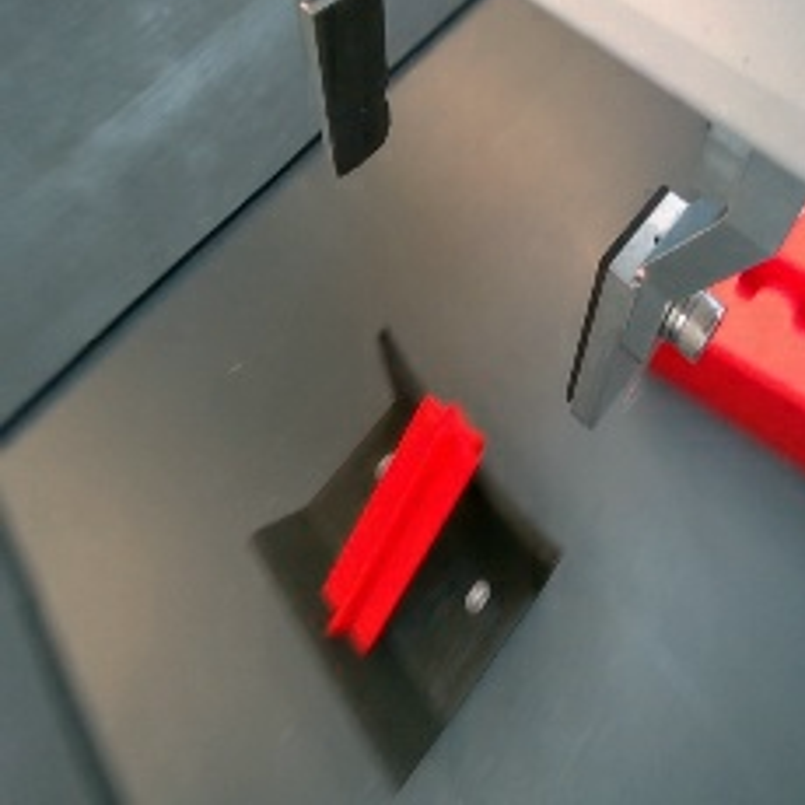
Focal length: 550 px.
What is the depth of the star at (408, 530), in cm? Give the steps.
Real size ≈ 3.8 cm
Edges: (365, 506), (432, 544)
Size in pixels = √((432 - 365)² + (544 - 506)²) = 77 px
Distance = focal length × real size / size in pixels = 550 × 3.8 / 77 = 27.1 cm
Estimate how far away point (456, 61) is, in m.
0.434
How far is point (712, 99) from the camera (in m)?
0.074
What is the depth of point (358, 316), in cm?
36.7
